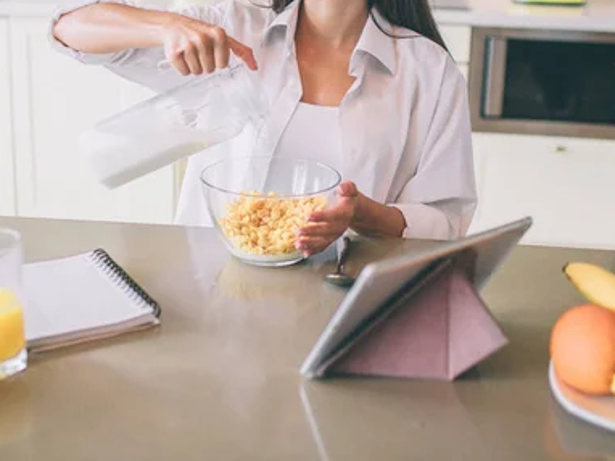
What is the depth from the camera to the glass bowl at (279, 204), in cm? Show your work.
Edge pixels: (200, 181), (341, 181)
True size across the line of sight: about 19.0 cm
Apparent size = 341 - 200 = 141 px
Focal length: about 890 px
Distance = focal length * true size / apparent size = 890 * 19.0 / 141 = 119.9 cm
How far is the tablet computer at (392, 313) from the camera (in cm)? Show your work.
Edge pixels: (301, 374), (531, 219)
True size across the line of sight: about 29.1 cm
Apparent size = sqrt((531 - 301)^2 + (374 - 219)^2) = 277 px
Distance = focal length * true size / apparent size = 890 * 29.1 / 277 = 93.5 cm
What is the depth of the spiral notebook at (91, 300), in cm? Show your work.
Edge pixels: (25, 335), (160, 306)
True size across the line of sight: about 16.5 cm
Apparent size = sqrt((160 - 25)^2 + (335 - 306)^2) = 138 px
Distance = focal length * true size / apparent size = 890 * 16.5 / 138 = 106.4 cm
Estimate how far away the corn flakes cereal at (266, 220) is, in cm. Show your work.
Edge pixels: (229, 205), (323, 206)
True size across the line of sight: about 12.6 cm
Apparent size = sqrt((323 - 229)^2 + (206 - 205)^2) = 94 px
Distance = focal length * true size / apparent size = 890 * 12.6 / 94 = 119.3 cm
